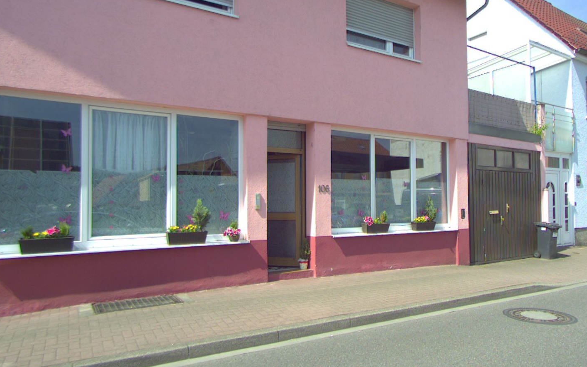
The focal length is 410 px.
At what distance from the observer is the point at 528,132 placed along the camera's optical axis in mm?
10851

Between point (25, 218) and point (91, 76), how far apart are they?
1.95 meters

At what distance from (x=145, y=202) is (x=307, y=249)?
2.92 meters

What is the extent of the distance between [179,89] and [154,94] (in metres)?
0.35

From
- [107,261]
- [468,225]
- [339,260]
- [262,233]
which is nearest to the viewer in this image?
[107,261]

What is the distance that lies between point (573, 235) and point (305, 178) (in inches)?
404

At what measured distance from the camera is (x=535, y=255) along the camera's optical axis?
414 inches

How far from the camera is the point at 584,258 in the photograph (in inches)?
395

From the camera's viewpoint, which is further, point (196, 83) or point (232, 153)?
point (232, 153)

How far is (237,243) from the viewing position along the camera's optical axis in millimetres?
6582

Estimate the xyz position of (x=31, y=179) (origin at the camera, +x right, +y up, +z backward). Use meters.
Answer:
(-3.38, 0.05, -5.49)

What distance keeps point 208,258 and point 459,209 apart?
5876 millimetres

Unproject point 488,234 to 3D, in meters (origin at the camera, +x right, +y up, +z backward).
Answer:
(4.77, -1.20, -9.73)

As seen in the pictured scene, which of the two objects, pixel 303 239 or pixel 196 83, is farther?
pixel 303 239

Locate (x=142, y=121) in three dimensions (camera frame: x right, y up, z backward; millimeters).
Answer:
(-2246, 886, -6230)

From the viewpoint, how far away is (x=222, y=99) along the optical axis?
6.50 metres

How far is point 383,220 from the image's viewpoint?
322 inches

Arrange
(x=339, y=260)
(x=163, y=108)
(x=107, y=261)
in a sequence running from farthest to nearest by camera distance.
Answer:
(x=339, y=260) > (x=163, y=108) > (x=107, y=261)

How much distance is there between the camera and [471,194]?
947 cm

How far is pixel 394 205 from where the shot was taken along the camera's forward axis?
8615mm

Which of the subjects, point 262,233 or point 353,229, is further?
point 353,229

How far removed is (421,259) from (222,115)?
199 inches

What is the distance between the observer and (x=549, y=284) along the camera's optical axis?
23.8 ft
